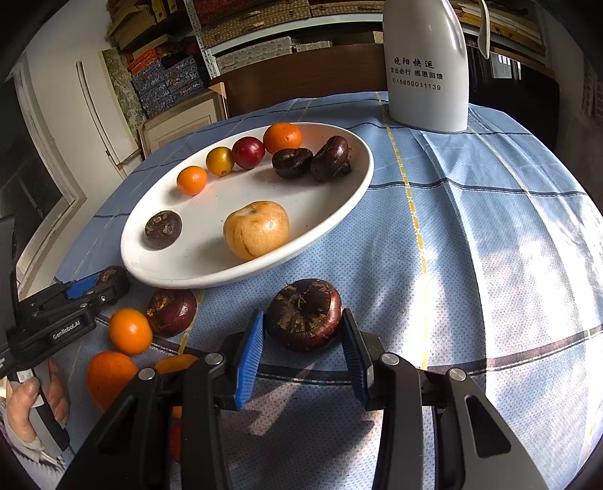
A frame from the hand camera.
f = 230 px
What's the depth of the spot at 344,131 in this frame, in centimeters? 22.0 cm
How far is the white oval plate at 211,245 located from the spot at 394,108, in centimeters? 33.8 cm
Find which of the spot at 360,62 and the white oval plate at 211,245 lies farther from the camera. The spot at 360,62
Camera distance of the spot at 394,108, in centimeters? 29.5 cm
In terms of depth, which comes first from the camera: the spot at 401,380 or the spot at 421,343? The spot at 401,380
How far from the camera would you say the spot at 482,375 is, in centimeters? 8.4 cm
